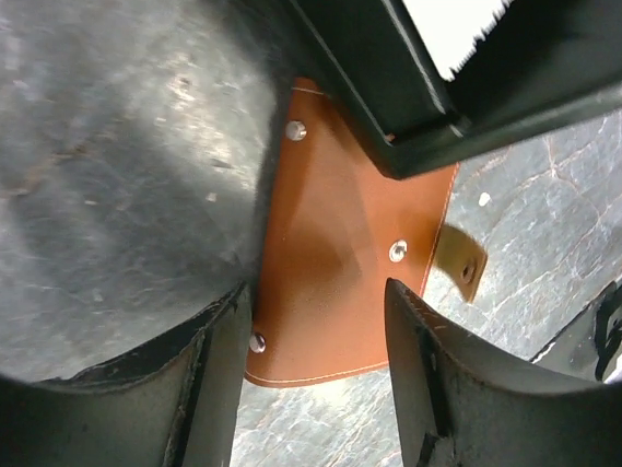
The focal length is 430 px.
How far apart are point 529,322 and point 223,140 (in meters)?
0.24

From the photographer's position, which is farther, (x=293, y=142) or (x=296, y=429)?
(x=296, y=429)

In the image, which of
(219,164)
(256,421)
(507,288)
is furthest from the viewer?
(507,288)

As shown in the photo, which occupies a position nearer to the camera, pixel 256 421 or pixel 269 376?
pixel 269 376

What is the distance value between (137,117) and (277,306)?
0.242ft

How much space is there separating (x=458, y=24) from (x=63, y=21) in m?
0.10

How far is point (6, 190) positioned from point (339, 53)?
8.9cm

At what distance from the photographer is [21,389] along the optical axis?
0.132 ft

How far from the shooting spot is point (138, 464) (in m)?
0.06

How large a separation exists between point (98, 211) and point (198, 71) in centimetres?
4.8

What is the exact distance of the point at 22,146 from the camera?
10.6 centimetres

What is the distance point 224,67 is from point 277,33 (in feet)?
0.06

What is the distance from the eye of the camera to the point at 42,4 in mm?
99

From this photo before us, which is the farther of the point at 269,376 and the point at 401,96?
the point at 269,376

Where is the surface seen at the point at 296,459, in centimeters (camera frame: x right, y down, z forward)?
(-0.7, 10.6, 19.8)

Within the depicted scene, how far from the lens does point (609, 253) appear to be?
30.6cm

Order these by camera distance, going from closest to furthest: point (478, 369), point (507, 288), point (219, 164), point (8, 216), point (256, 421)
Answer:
point (478, 369) < point (8, 216) < point (219, 164) < point (256, 421) < point (507, 288)

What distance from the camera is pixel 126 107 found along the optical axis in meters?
0.12

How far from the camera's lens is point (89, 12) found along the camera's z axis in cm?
10.4

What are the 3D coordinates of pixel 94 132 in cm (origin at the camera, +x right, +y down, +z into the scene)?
(-5.7, -2.6, 11.3)

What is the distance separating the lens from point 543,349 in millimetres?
299

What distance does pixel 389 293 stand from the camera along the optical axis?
13.4cm

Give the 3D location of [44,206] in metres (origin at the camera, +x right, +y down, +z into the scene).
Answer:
(-0.070, -0.007, 0.113)
